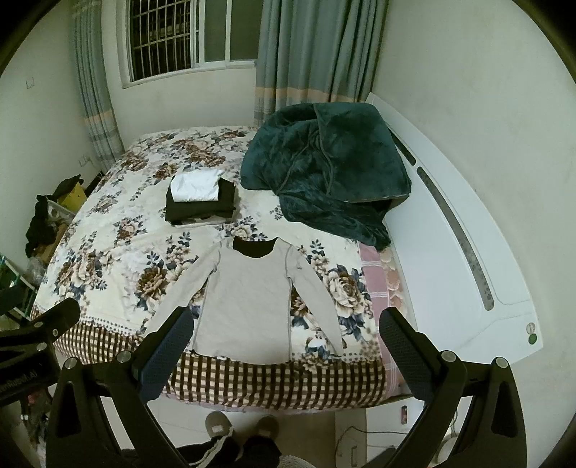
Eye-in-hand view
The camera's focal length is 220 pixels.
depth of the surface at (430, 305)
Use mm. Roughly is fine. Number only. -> 592
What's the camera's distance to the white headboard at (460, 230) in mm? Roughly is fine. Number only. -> 487
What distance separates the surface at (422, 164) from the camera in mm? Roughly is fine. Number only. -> 680
